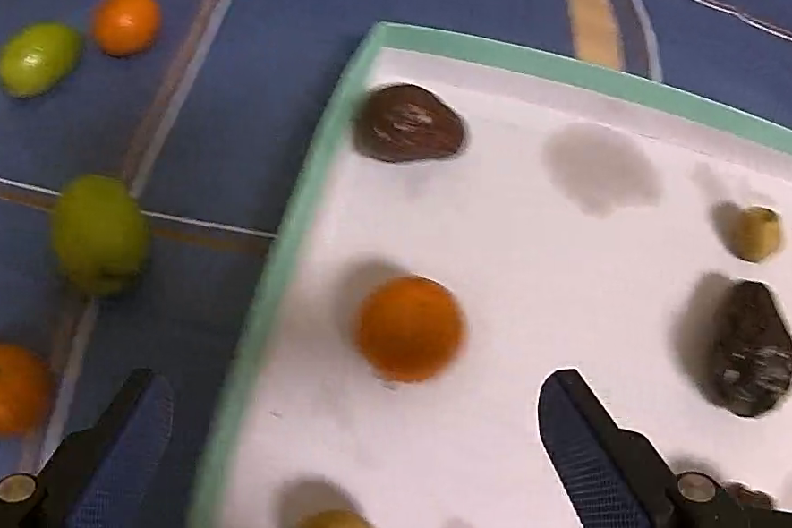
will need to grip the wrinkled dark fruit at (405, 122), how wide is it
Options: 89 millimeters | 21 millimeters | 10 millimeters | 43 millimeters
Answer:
43 millimeters
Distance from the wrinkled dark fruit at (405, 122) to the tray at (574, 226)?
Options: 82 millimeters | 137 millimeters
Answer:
82 millimeters
